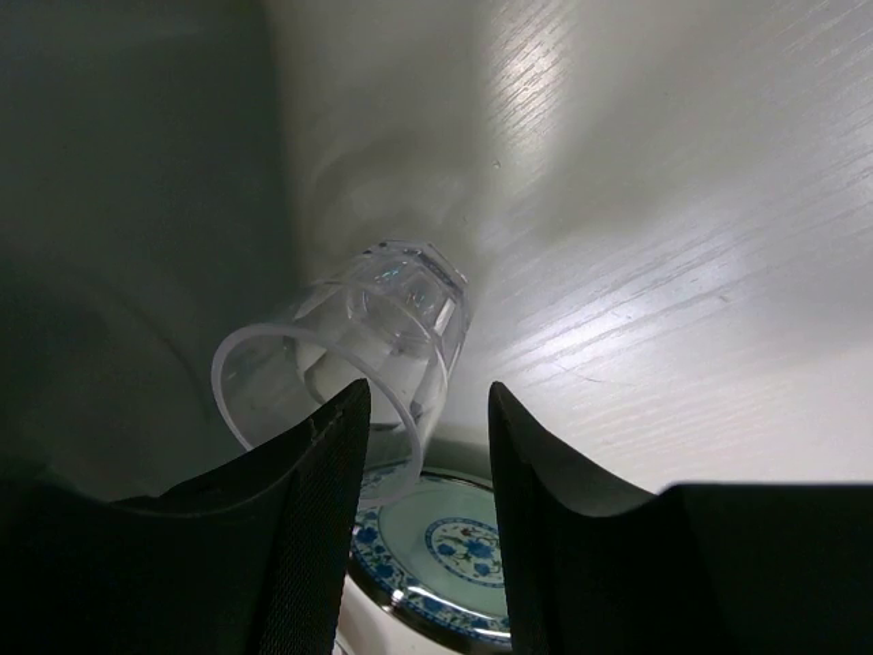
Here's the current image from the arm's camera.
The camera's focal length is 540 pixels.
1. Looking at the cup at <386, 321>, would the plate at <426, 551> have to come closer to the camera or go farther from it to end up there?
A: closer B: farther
A
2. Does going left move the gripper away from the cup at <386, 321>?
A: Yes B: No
B
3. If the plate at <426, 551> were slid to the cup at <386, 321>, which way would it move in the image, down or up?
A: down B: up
B
